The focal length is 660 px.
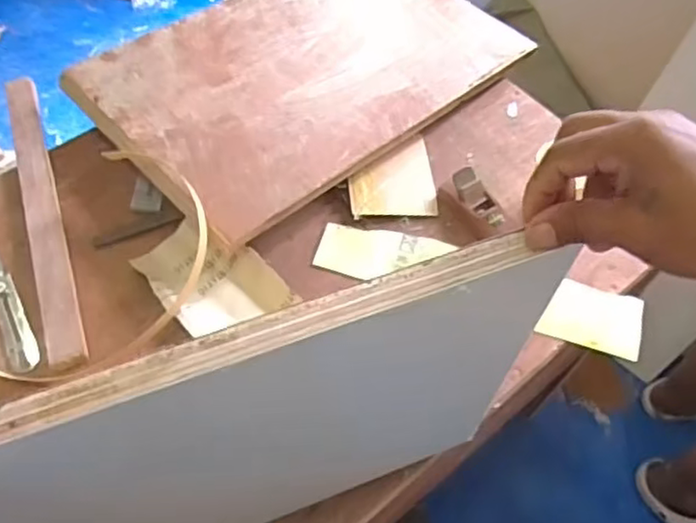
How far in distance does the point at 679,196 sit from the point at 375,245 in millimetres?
508

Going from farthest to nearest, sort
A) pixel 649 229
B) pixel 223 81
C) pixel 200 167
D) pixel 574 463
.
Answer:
pixel 574 463 > pixel 223 81 > pixel 200 167 > pixel 649 229

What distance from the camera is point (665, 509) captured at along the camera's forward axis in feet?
4.501

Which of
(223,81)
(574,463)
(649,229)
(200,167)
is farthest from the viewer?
(574,463)

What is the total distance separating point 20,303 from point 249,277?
0.259 m

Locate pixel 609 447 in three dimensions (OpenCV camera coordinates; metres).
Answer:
(0.569, 0.405, 1.463)

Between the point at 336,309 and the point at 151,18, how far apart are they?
209.1cm

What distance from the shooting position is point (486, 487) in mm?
1362

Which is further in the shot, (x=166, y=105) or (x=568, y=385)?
(x=568, y=385)

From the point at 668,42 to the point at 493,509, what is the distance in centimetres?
97.8

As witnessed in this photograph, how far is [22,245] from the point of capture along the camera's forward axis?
76.8cm

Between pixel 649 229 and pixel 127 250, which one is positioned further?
pixel 127 250

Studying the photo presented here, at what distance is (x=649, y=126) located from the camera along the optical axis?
324 mm

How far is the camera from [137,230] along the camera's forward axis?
816mm

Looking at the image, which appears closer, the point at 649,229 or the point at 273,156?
the point at 649,229

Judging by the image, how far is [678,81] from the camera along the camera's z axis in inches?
46.51

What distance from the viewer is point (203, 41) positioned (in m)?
0.915

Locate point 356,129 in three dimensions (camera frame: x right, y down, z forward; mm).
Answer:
(11, -168, 840)

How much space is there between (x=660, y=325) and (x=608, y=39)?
2.079ft

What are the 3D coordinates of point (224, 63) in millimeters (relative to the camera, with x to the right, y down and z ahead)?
(-168, -269, 892)

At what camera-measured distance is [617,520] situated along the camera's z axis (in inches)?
54.07

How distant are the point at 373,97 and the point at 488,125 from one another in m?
0.172

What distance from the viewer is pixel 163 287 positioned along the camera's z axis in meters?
0.747
